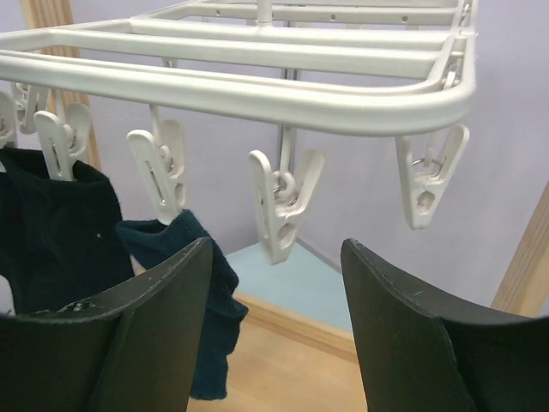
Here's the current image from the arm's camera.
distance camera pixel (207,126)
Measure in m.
Close to 0.675 m.
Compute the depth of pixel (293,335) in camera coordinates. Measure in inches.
22.3 in.
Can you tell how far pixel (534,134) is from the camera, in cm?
I'd say 42.9 cm.
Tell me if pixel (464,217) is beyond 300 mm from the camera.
Yes
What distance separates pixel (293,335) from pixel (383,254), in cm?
Close to 24.5 cm.
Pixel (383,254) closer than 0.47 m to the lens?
No
